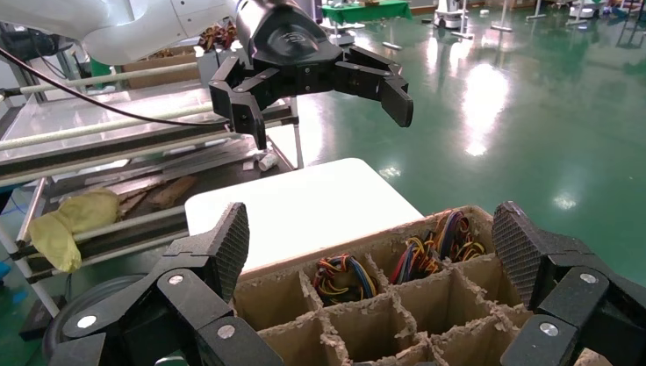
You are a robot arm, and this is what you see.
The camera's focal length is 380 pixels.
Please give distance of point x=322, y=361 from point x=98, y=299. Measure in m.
0.89 meters

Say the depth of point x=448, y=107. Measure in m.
3.42 meters

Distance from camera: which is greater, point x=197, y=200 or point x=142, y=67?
point x=142, y=67

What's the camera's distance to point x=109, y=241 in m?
1.51 meters

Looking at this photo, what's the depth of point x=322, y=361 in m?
0.47 meters

